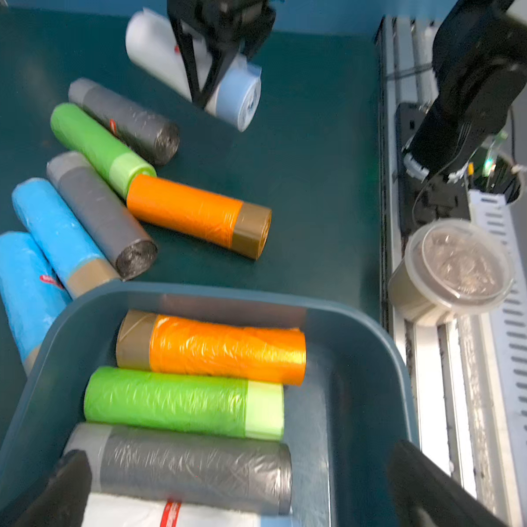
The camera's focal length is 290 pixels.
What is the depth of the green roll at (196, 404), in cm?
21.4
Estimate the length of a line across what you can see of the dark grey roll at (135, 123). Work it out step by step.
Actual span ≈ 15.8 cm
Edge pixels: (77, 80), (175, 153)
Apparent span = √((175 - 77)² + (153 - 80)²) = 122 px
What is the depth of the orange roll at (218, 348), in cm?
22.6
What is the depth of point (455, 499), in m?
0.065
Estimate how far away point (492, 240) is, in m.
0.244
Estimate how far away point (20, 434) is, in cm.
17.9
